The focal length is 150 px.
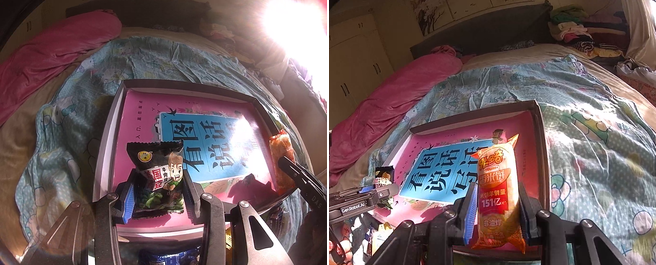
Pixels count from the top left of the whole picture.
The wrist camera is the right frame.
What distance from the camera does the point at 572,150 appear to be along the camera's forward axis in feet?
0.540

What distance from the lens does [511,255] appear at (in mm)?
76

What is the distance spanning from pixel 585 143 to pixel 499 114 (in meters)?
0.156

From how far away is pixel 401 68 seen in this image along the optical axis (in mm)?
725

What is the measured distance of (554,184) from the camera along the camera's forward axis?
142 millimetres

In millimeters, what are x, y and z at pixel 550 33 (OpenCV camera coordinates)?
(700, -1275, 1418)

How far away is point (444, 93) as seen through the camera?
58.5cm

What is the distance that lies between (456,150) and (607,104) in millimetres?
305

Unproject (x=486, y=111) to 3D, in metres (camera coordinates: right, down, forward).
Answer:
(-0.011, -0.039, 0.267)

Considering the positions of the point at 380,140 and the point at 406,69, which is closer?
the point at 380,140

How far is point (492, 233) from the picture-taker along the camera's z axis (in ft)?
0.262

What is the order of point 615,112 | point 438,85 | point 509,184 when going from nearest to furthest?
point 509,184 < point 615,112 < point 438,85

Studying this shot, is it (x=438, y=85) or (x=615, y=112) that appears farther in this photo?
(x=438, y=85)

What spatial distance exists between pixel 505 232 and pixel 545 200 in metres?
0.045

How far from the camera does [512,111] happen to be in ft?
0.834

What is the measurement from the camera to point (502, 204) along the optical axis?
3.52 inches

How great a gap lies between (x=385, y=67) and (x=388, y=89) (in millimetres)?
2315

